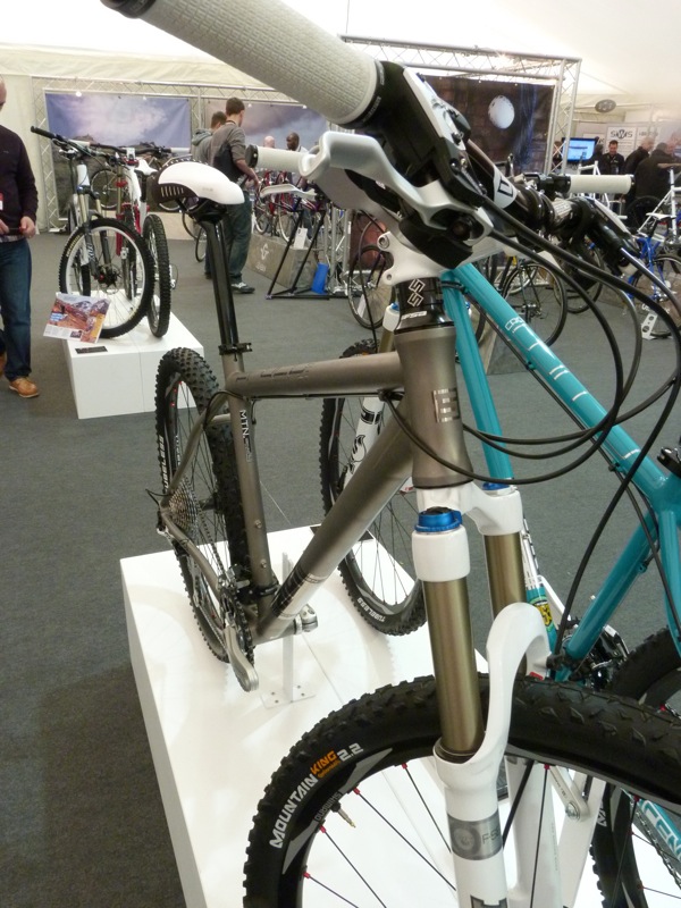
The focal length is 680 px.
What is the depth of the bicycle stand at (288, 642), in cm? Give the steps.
Opposite edges: (288, 555), (266, 708)
Physical size ≈ 30.3 cm
Apparent size = √((288 - 266)² + (708 - 555)²) = 155 px
Distance from the camera = focal length · physical size / apparent size = 680 · 30.3 / 155 = 132.9 cm
